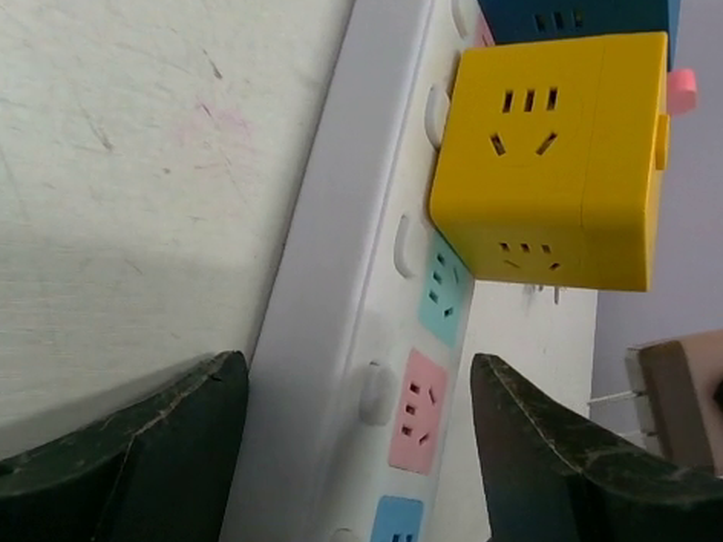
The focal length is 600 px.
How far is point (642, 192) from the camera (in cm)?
14.8
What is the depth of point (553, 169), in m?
0.16
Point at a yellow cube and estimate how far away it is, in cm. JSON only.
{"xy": [553, 153], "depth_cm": 16.2}
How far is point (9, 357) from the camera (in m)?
0.10
